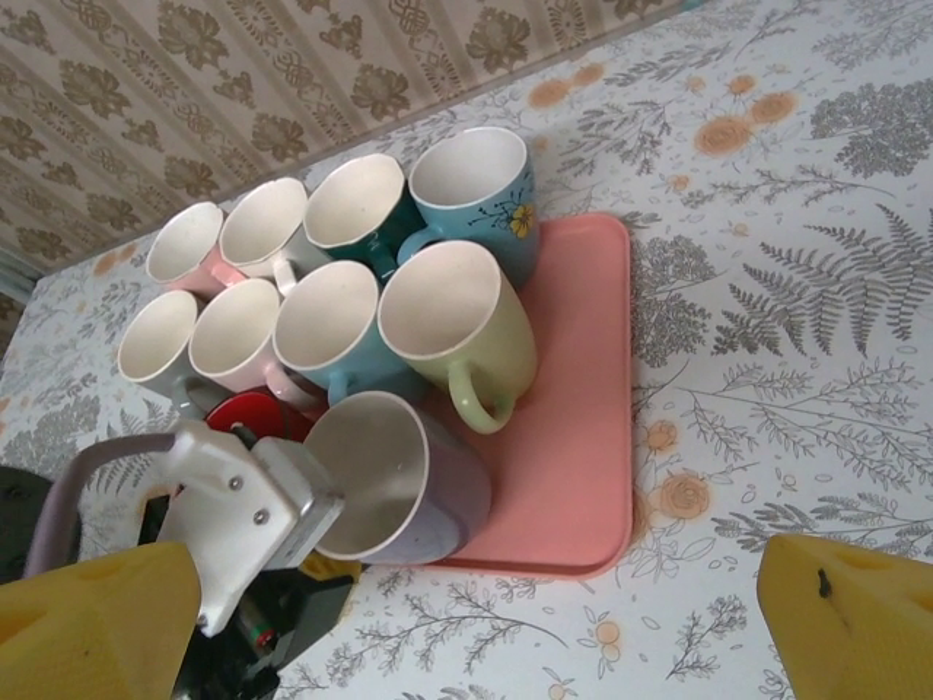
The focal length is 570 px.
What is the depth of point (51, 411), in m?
0.639
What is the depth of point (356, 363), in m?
0.357
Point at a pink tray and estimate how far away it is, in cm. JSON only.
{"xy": [559, 460], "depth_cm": 37.0}
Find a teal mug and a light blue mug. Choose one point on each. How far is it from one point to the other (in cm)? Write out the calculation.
Teal mug: at (360, 212), depth ≈ 42.5 cm
Light blue mug: at (471, 183), depth ≈ 41.3 cm
Difference in the image plane ≈ 8.5 cm
Depth difference = 42.5 - 41.3 = 1.2 cm
Distance = √(difference in the image plane² + depth difference²) = √(8.5² + 1.2²) = 8.6 cm
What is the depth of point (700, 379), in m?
0.360
